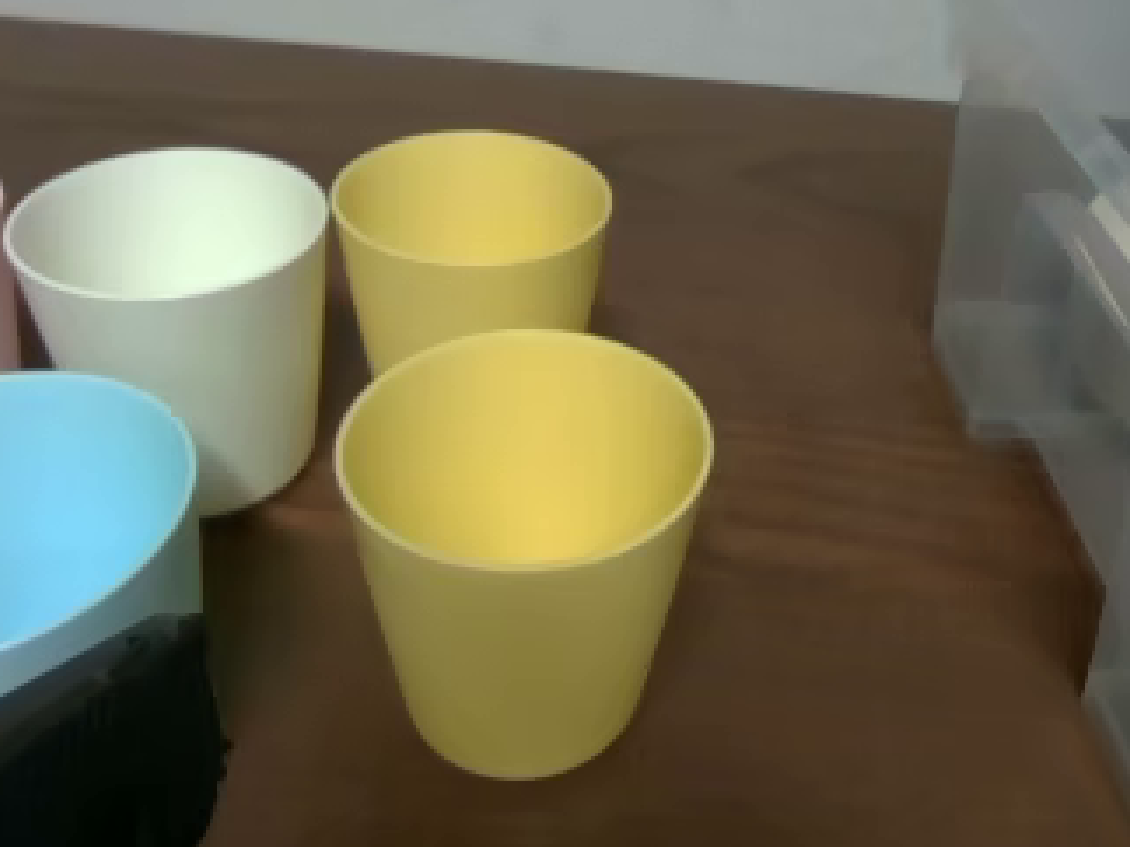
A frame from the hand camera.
Which side of the pale white cup near <166, 243>, right or left in the camera view, faces away from the yellow cup near <526, 442>?
left

If the yellow cup near <526, 442> were pushed toward the right edge of the photo, would it get horizontally farther from the pale white cup near <166, 243>?
yes

